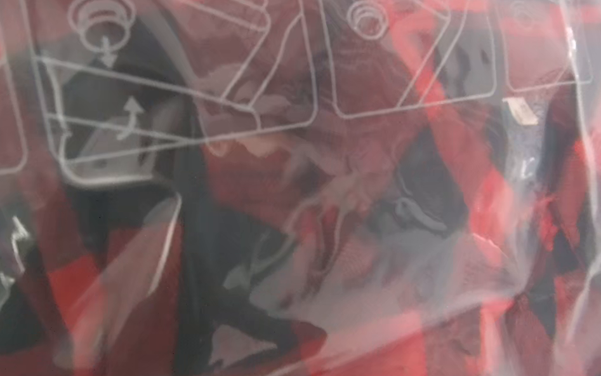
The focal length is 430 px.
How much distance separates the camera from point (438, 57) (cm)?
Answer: Approximately 14.3 centimeters.
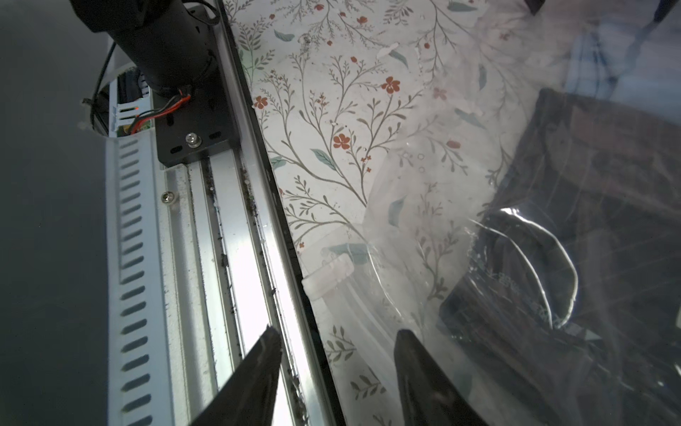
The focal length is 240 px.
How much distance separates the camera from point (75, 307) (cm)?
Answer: Approximately 17.7 centimeters.
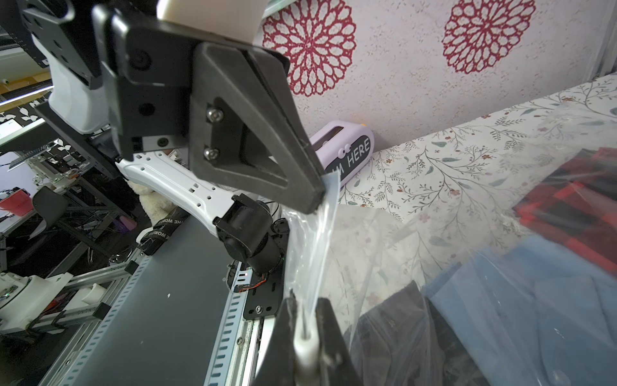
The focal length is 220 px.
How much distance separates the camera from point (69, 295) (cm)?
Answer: Approximately 65.3 centimeters.
